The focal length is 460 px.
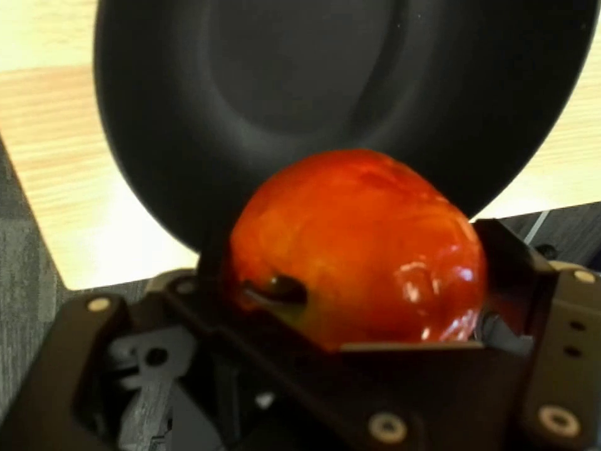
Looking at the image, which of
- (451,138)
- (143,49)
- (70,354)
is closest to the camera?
(70,354)

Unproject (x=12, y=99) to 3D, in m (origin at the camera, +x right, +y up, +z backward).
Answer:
(-0.118, 0.052, -0.185)

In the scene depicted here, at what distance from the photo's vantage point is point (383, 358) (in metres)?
0.09

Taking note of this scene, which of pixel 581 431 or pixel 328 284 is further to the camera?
pixel 328 284

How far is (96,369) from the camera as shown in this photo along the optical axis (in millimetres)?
87

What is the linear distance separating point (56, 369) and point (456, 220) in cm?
10.3

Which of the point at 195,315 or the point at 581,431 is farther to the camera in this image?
the point at 195,315

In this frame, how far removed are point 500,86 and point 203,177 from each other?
128 mm

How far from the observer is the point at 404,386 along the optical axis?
0.275ft

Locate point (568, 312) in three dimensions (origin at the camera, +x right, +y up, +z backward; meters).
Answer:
(0.054, -0.018, -0.096)

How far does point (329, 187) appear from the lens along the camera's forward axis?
0.13 m

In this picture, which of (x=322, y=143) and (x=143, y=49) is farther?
(x=322, y=143)

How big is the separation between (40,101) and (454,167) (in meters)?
0.18

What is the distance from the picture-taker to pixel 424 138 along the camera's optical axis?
21.7 cm

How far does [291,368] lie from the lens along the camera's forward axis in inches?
3.10

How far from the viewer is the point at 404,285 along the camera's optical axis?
114 millimetres

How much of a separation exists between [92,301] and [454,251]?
9.0 centimetres

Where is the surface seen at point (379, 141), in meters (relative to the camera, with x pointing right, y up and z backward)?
(0.038, 0.040, -0.224)

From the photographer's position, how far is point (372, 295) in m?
0.11

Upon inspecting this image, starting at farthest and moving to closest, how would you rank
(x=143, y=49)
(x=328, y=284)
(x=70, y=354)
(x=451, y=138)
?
(x=451, y=138) > (x=143, y=49) > (x=328, y=284) > (x=70, y=354)

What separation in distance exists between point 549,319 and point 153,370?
0.09m

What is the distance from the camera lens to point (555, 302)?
10.0 cm

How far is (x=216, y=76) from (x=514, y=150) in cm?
12.6
